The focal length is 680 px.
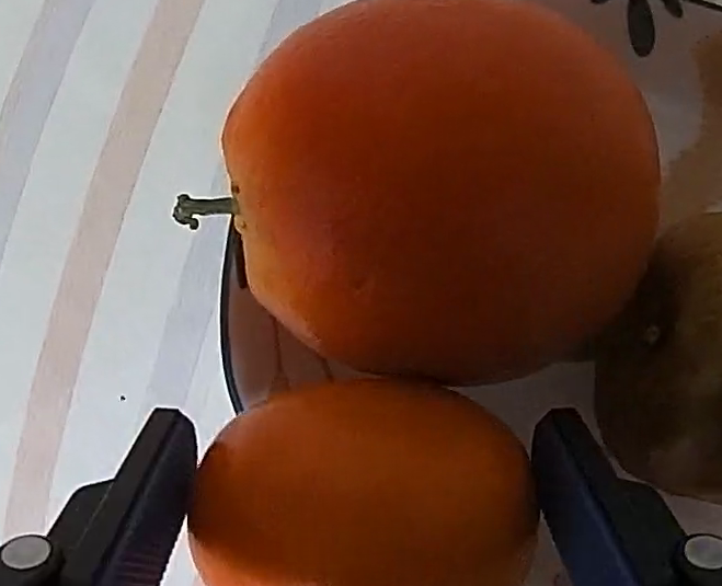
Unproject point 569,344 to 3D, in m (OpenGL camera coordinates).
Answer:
(0.036, -0.009, -0.114)

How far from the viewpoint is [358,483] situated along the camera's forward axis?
0.09 meters

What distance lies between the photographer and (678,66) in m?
0.15

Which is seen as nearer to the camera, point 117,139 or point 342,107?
point 342,107

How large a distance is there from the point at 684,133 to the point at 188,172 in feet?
0.45

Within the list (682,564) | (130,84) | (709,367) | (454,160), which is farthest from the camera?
(130,84)

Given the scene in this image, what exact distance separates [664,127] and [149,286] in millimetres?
146

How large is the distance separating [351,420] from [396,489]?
1.3 centimetres

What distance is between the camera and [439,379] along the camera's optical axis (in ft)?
0.36

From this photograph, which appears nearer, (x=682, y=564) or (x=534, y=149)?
(x=682, y=564)

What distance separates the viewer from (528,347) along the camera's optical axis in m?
0.11

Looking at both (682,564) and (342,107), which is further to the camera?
(342,107)

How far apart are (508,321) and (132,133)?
125mm

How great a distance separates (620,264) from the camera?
10.6cm

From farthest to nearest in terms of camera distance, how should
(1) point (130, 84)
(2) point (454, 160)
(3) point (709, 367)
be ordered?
(1) point (130, 84) > (3) point (709, 367) > (2) point (454, 160)

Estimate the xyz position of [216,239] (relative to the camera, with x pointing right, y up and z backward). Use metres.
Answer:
(-0.039, 0.014, -0.178)

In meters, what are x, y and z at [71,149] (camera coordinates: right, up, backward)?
(-0.084, 0.040, -0.178)

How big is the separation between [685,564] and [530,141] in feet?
0.20

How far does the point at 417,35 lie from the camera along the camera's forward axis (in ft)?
0.32

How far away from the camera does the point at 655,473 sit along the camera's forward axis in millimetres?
125

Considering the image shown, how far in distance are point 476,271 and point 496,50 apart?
3.3 centimetres

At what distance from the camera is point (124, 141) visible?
17.8cm

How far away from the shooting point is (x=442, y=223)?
0.10 metres
